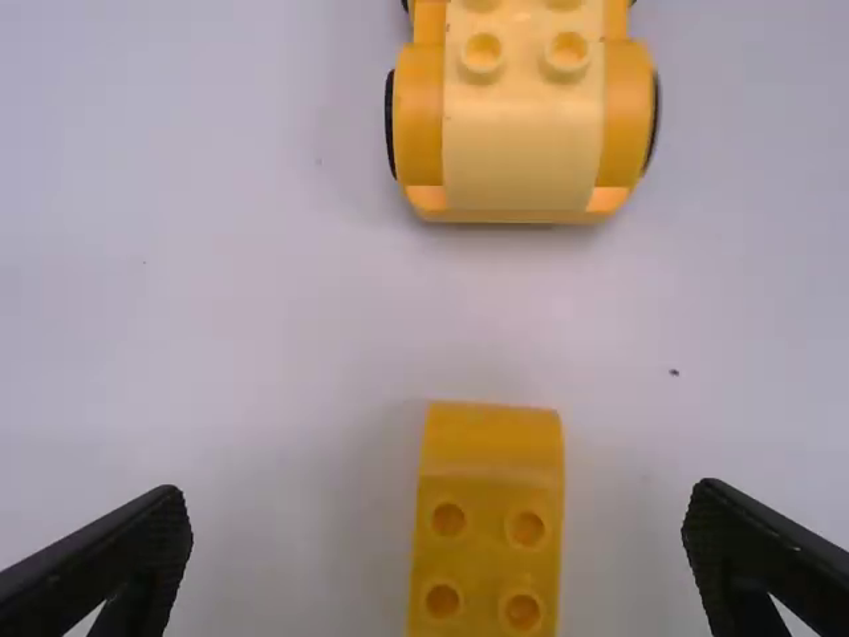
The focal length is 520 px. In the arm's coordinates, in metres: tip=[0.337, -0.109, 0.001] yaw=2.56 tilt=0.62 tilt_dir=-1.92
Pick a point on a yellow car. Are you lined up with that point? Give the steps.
Yellow car: at (520, 140)
Spot straight below the gripper: (447, 499)
Error right in the image ≈ 0.017 m
Error up in the image ≈ 0.072 m
Image right, in the arm's axes = (cos(yaw), sin(yaw)) = (cos(2.56), sin(2.56)) = (-0.836, 0.549)
Image up, in the arm's axes = (-sin(yaw), cos(yaw)) = (-0.549, -0.836)
Move = error right × image right + error up × image up = 0.017 × (-0.836, 0.549) + 0.072 × (-0.549, -0.836) = (-0.054, -0.051) m
New position = tip + move = (0.337, -0.109) + (-0.054, -0.051) = (0.283, -0.160) m
Length of the move = √((-0.054)² + (-0.051)²) = 0.074 m
Lined up (within 0.02 m)? 0.074 ≥ 0.02, so no
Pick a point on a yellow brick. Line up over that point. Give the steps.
Yellow brick: at (490, 524)
Spot straight below the gripper: (447, 499)
Error right in the image ≈ 0.008 m
Error up in the image ≈ -0.005 m
Image right, in the arm's axes = (cos(yaw), sin(yaw)) = (cos(2.56), sin(2.56)) = (-0.836, 0.549)
Image up, in the arm's axes = (-sin(yaw), cos(yaw)) = (-0.549, -0.836)
Move = error right × image right + error up × image up = 0.008 × (-0.836, 0.549) + (-0.005) × (-0.549, -0.836) = (-0.004, 0.009) m
New position = tip + move = (0.337, -0.109) + (-0.004, 0.009) = (0.333, -0.100) m
Length of the move = √((-0.004)² + 0.009²) = 0.010 m
Already lined up (within 0.02 m)? 0.010 < 0.02, so yes
